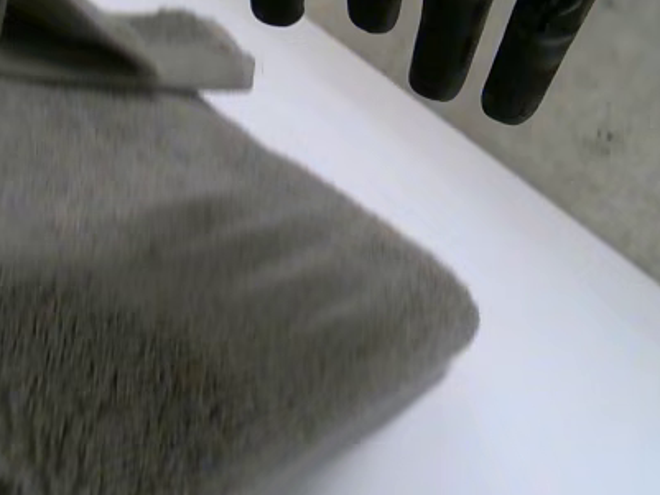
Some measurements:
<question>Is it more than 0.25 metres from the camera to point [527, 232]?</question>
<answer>yes</answer>
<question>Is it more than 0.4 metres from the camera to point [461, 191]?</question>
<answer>yes</answer>
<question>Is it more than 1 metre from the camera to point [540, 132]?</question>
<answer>no</answer>
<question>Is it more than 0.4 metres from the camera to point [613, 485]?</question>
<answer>no</answer>
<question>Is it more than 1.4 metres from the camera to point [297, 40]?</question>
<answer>no</answer>
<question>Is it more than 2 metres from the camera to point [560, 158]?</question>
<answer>no</answer>
